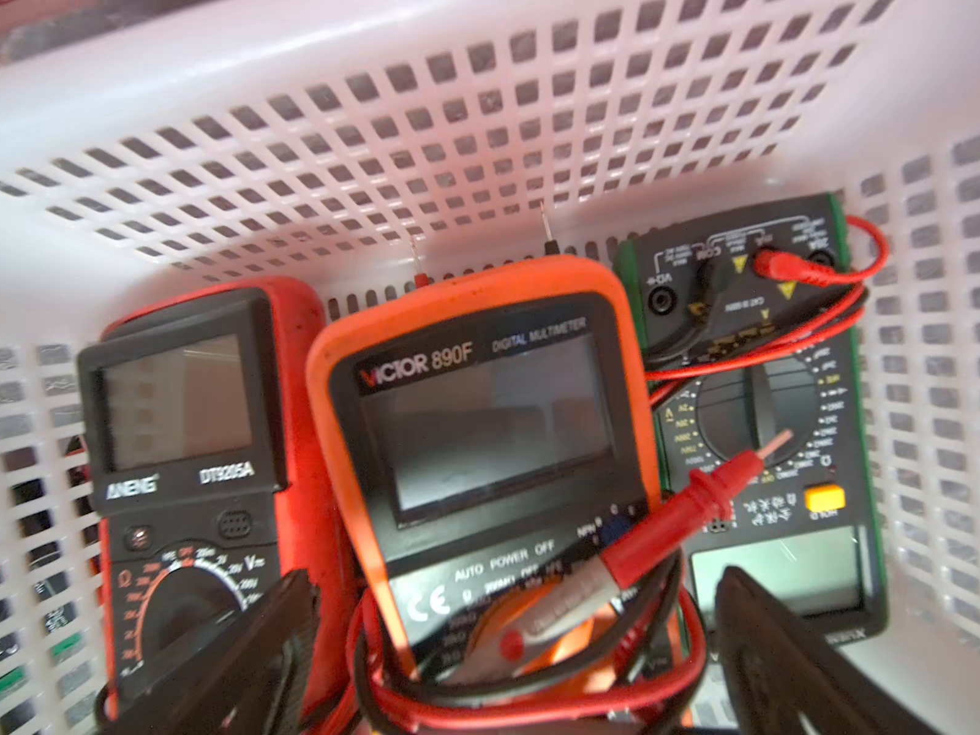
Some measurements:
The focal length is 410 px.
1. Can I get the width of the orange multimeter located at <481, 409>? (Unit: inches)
3.2 inches
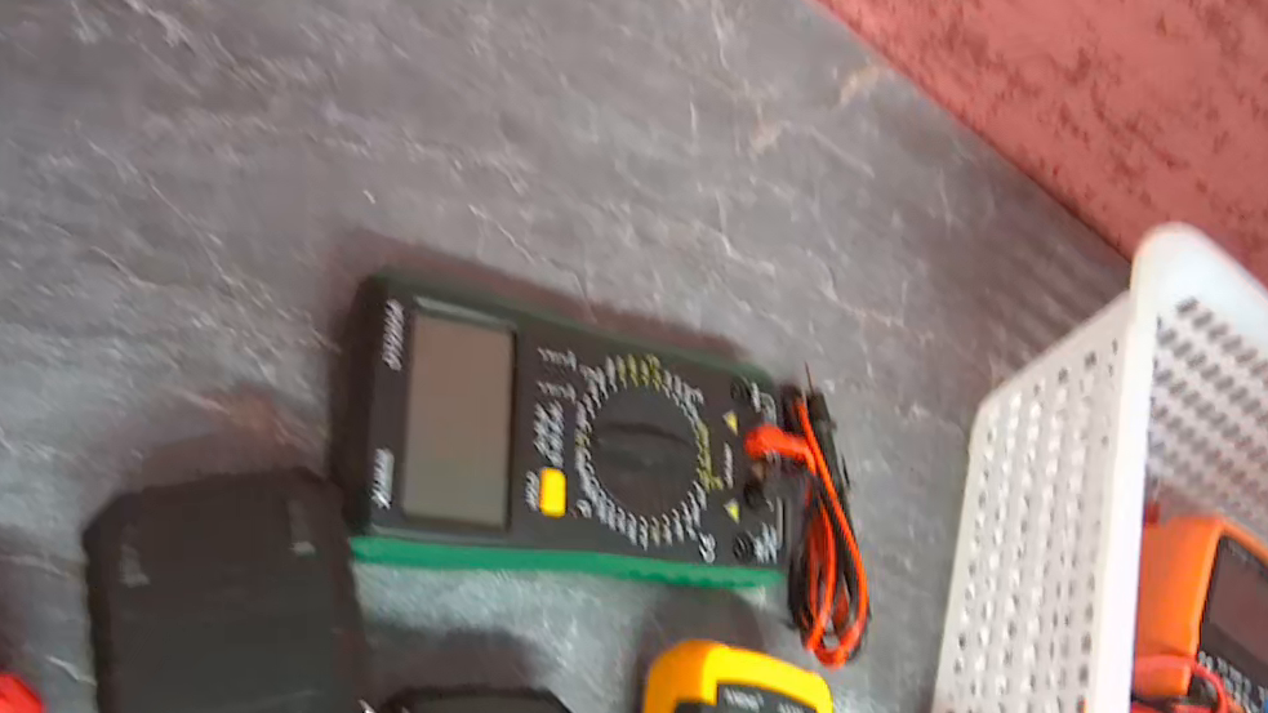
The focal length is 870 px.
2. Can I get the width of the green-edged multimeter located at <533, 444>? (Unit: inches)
3.1 inches
